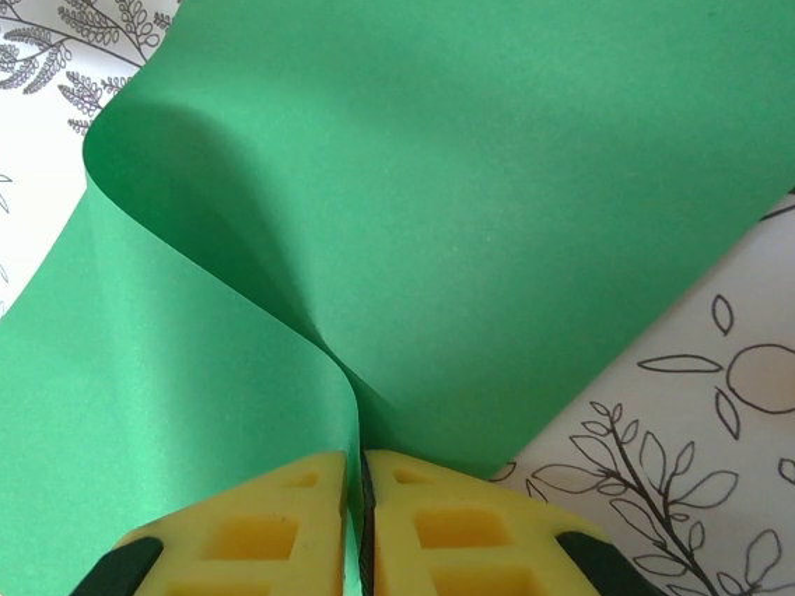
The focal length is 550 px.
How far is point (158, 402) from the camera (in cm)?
10.6
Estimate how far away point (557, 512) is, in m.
0.067
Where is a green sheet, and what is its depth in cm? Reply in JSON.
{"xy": [410, 171], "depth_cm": 8.3}
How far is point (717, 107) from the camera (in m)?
0.066
